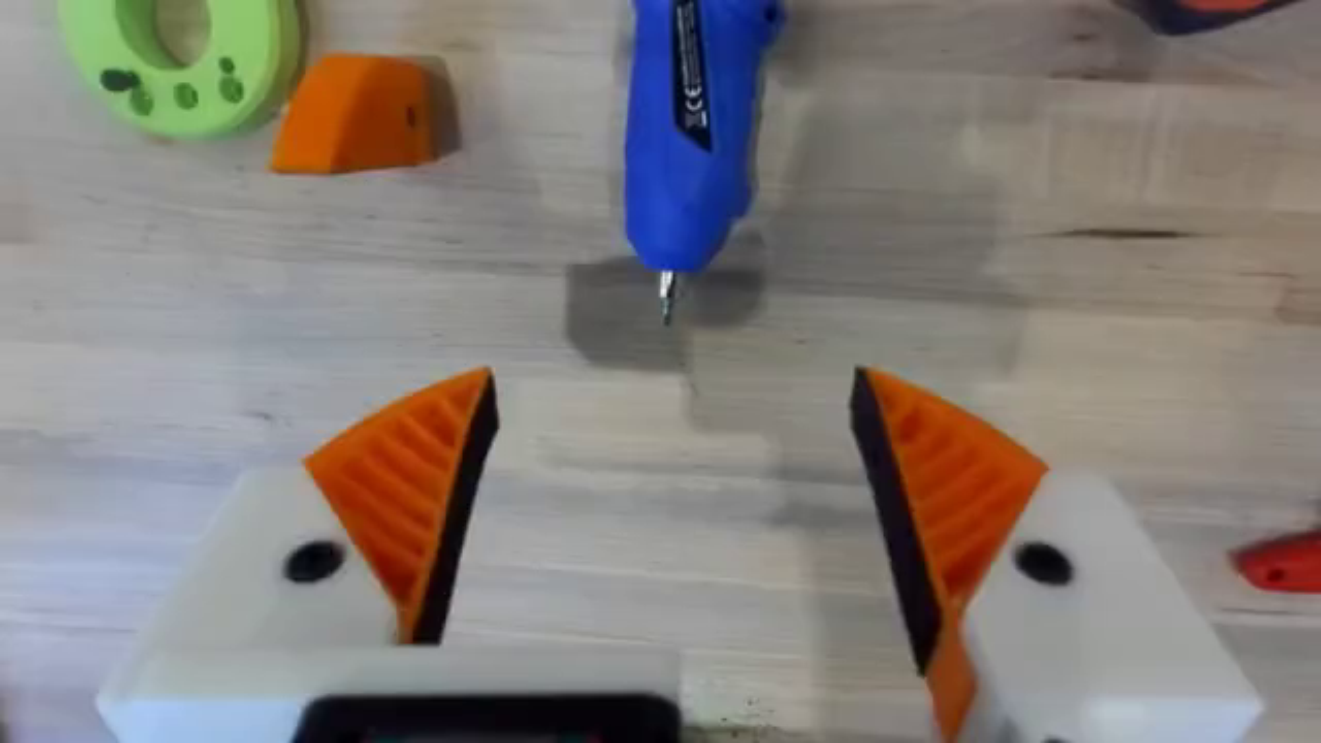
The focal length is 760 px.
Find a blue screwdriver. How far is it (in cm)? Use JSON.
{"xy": [704, 40], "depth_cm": 25.7}
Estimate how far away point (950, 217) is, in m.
0.311
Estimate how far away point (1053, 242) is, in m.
0.311
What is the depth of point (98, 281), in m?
0.341
